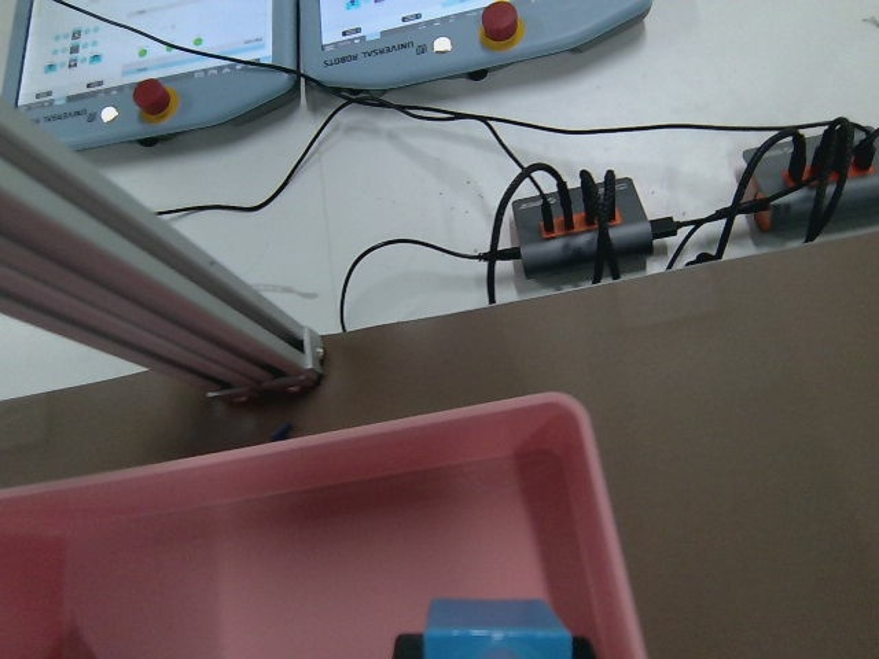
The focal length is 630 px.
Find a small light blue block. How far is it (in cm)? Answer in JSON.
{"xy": [464, 628], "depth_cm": 14.7}
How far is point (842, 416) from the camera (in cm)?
32.9
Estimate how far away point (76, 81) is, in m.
0.618
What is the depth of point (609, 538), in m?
0.237
